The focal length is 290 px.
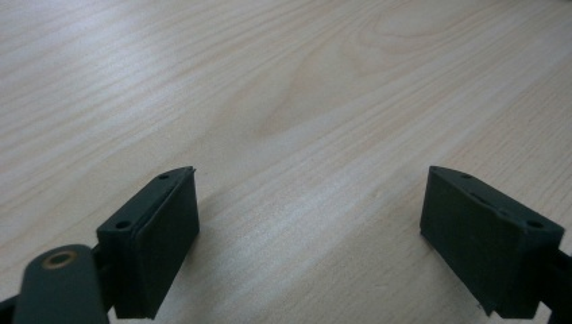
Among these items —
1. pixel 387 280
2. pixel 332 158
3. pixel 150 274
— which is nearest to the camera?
pixel 150 274

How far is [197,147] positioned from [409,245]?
0.289ft

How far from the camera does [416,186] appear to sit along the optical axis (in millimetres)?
112

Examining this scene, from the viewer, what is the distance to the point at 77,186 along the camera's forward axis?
0.363 ft

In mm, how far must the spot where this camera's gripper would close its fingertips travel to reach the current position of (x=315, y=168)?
6

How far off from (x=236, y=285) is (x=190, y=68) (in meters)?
0.102

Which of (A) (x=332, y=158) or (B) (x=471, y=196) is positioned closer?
(B) (x=471, y=196)

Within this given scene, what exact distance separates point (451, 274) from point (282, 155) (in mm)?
72

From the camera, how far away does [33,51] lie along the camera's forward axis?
0.147 metres

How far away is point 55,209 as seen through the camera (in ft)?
0.348

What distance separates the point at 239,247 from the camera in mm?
100

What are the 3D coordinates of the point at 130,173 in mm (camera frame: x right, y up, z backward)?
(-61, -4, -114)

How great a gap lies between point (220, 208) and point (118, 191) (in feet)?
0.131

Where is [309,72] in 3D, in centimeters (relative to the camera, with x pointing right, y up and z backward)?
(1.1, 4.3, -14.1)

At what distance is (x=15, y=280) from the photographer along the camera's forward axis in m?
0.091

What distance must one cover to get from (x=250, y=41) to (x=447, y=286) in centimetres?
13.8

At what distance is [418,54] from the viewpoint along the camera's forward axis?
0.486 ft

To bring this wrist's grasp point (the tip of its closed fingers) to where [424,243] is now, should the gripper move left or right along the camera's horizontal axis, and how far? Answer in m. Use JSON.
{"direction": "right", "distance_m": 0.039}

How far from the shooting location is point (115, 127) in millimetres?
124

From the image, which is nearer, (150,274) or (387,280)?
(150,274)

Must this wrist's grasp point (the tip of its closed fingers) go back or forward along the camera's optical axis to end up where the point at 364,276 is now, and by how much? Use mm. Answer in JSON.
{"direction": "back", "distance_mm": 17}

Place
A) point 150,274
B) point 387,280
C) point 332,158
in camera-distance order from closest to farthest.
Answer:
point 150,274, point 387,280, point 332,158

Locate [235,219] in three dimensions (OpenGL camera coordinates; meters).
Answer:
(-0.018, -0.020, -0.105)

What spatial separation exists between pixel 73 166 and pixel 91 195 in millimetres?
16

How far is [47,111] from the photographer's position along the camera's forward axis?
0.421 feet

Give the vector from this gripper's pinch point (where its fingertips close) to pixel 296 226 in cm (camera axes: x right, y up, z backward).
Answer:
(-0.6, -1.5, 0.9)

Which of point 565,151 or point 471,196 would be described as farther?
point 565,151
